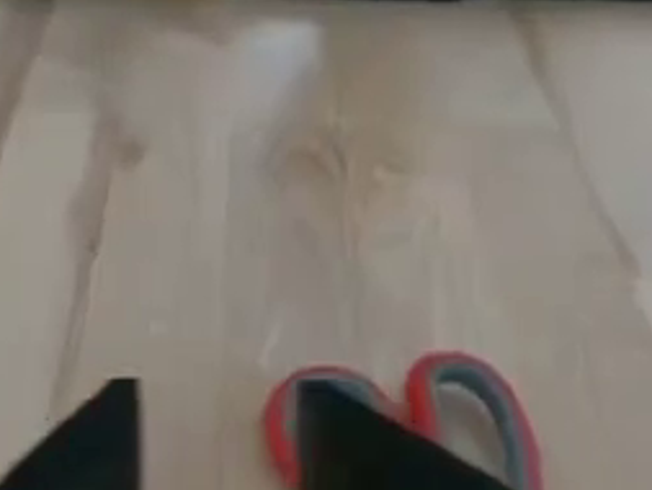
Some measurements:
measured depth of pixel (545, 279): 312 millimetres
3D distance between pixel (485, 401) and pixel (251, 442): 71 millimetres
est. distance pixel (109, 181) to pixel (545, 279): 162 millimetres
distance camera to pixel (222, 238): 304 millimetres
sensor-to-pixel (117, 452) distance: 79 millimetres
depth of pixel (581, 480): 253 millimetres
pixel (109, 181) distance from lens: 318 millimetres
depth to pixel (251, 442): 242 millimetres
